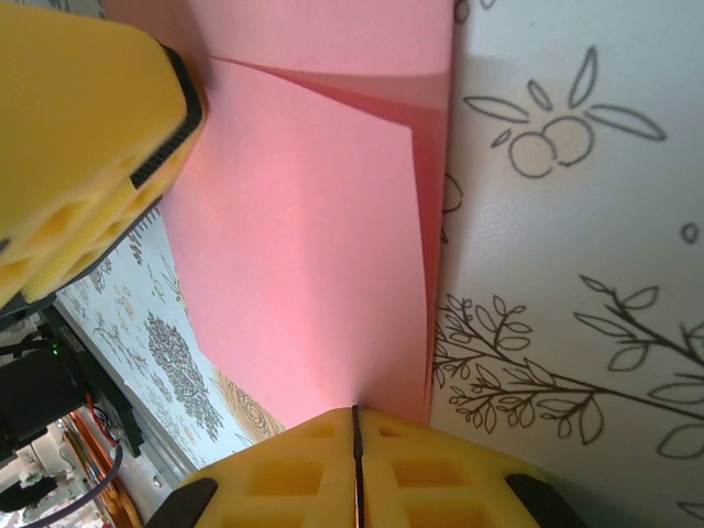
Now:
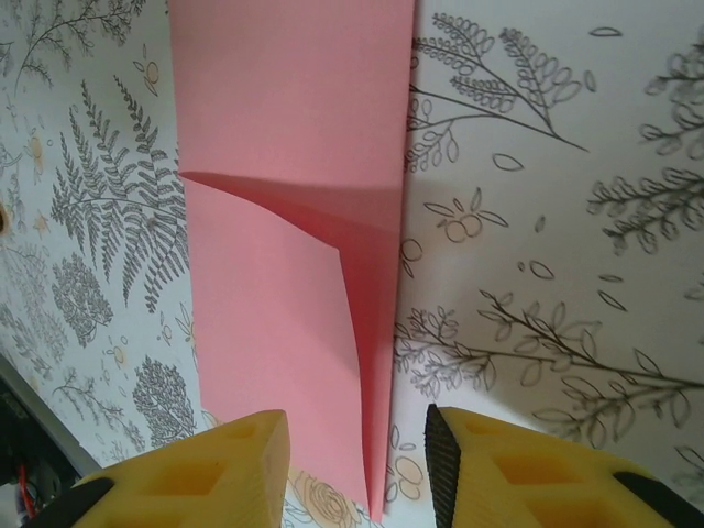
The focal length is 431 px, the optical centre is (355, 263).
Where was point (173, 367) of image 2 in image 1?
[173, 327]
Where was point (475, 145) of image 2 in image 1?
out of view
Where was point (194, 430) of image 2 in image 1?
[207, 395]
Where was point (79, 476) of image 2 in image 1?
[134, 409]
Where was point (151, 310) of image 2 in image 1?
[139, 262]
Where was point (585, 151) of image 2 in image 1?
out of view
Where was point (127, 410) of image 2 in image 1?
[149, 361]
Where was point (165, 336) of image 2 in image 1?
[158, 291]
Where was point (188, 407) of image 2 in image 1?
[196, 370]
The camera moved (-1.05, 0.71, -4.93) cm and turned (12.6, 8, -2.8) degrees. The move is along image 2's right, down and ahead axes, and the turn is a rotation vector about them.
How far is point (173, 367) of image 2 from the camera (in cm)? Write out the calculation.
Match in image 1: (173, 327)
Lens distortion: small
Corrected for the turn = (173, 327) rotated by (-12.6, -8, 2.8) degrees = (77, 426)
Parallax in x = 77 - 173 = -96 px
Pixels from centre = 77 - 355 = -278 px
Depth = (focal length * move right - pixels from centre * move ahead) / parallax = (431 * (-1.05) - (-278) * (-4.93)) / (-96) = (-452.55 - 1370.54) / (-96) = -1823.09 / (-96) = 19.0 cm
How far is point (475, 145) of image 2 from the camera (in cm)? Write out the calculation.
Match in image 1: out of view, so can't triangulate
Depth by eye ~ 9.2 cm
